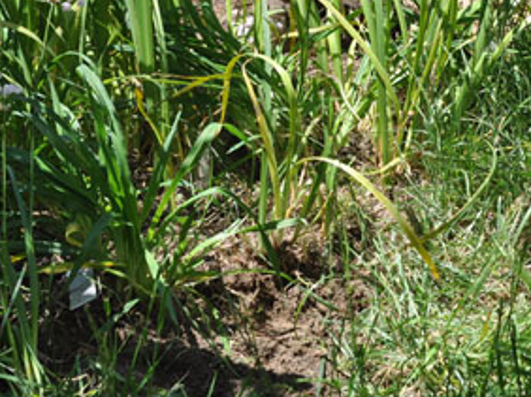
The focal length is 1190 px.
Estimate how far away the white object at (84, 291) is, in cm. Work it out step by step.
Edge pixels: (84, 267), (84, 306)
True size ≈ 7.3 cm
Apparent size = 306 - 267 = 39 px
Distance = focal length × true size / apparent size = 1190 × 7.3 / 39 = 222.7 cm
